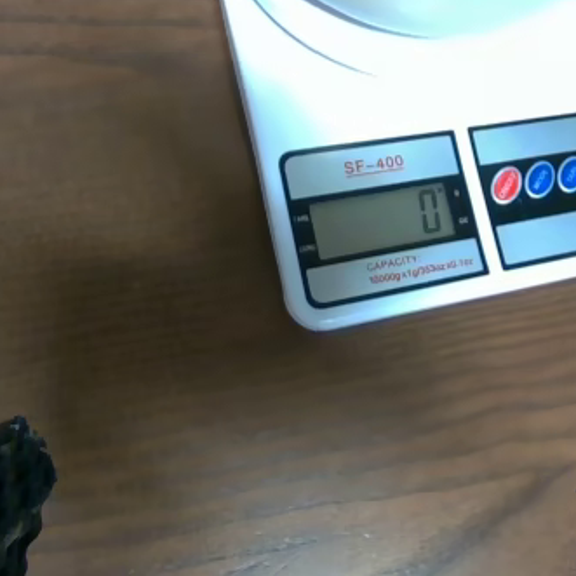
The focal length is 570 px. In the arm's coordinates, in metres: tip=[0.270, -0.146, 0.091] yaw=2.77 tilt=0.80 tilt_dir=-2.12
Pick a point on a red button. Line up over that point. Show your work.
Red button: at (509, 178)
Where the gripper would land: (264, 458)
Offset right in the image ≈ 0.087 m
Offset up in the image ≈ 0.100 m
Image right, in the arm's axes = (cos(yaw), sin(yaw)) = (cos(2.77), sin(2.77)) = (-0.932, 0.363)
Image up, in the arm's axes = (-sin(yaw), cos(yaw)) = (-0.363, -0.932)
Move = offset right × image right + offset up × image up = 0.087 × (-0.932, 0.363) + 0.100 × (-0.363, -0.932) = (-0.117, -0.062) m
New position = tip + move = (0.270, -0.146) + (-0.117, -0.062) = (0.153, -0.208) m
Length of the move = √((-0.117)² + (-0.062)²) = 0.132 m
Lined up already (within 0.02 m)? 0.132 ≥ 0.02, so no
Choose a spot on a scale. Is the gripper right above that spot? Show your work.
Scale: at (449, 157)
Where the gripper would land: (264, 458)
Offset right in the image ≈ 0.062 m
Offset up in the image ≈ 0.106 m
Image right, in the arm's axes = (cos(yaw), sin(yaw)) = (cos(2.77), sin(2.77)) = (-0.932, 0.363)
Image up, in the arm's axes = (-sin(yaw), cos(yaw)) = (-0.363, -0.932)
Move = offset right × image right + offset up × image up = 0.062 × (-0.932, 0.363) + 0.106 × (-0.363, -0.932) = (-0.096, -0.076) m
New position = tip + move = (0.270, -0.146) + (-0.096, -0.076) = (0.174, -0.222) m
Length of the move = √((-0.096)² + (-0.076)²) = 0.122 m
Lined up (within 0.02 m)? 0.122 ≥ 0.02, so no
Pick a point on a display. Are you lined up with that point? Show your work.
Display: at (395, 218)
Where the gripper would land: (264, 458)
Offset right in the image ≈ 0.041 m
Offset up in the image ≈ 0.082 m
Image right, in the arm's axes = (cos(yaw), sin(yaw)) = (cos(2.77), sin(2.77)) = (-0.932, 0.363)
Image up, in the arm's axes = (-sin(yaw), cos(yaw)) = (-0.363, -0.932)
Move = offset right × image right + offset up × image up = 0.041 × (-0.932, 0.363) + 0.082 × (-0.363, -0.932) = (-0.068, -0.062) m
New position = tip + move = (0.270, -0.146) + (-0.068, -0.062) = (0.202, -0.208) m
Length of the move = √((-0.068)² + (-0.062)²) = 0.092 m
Lined up (within 0.02 m)? 0.092 ≥ 0.02, so no
